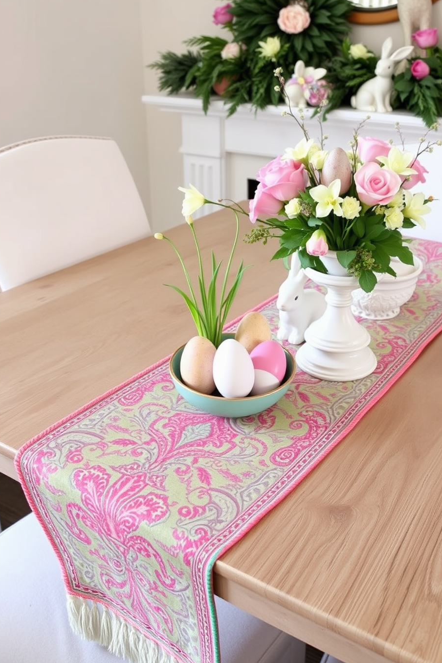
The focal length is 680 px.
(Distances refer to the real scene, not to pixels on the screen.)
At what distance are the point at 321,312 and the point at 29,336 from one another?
510mm

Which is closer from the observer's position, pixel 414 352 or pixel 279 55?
pixel 414 352

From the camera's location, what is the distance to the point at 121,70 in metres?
2.91

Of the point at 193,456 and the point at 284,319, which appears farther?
the point at 284,319

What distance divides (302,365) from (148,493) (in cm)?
36

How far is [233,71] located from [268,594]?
212cm

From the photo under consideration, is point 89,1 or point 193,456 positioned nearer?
point 193,456

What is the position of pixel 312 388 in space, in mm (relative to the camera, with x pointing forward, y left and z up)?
(1007, -135, -84)

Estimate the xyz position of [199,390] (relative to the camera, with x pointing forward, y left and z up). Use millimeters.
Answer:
(923, 29, -80)

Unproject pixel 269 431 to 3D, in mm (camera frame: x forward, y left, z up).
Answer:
(904, -65, -133)

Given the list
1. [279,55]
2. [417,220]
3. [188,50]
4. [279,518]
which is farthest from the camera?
[188,50]

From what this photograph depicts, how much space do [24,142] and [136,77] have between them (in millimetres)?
1609

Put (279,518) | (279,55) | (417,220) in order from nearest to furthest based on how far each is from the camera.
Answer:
(279,518), (417,220), (279,55)

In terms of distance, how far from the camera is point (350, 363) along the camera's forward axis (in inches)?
40.7

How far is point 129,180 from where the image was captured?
1.77 metres

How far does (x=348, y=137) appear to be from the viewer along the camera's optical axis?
242 cm

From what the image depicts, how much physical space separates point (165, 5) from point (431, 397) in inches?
95.2

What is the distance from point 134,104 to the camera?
3011mm

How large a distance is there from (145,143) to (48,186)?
1673 mm

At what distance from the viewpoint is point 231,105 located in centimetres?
244

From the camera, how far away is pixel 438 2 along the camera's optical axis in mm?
2248

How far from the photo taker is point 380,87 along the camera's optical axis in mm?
2185

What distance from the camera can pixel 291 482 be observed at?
81 centimetres
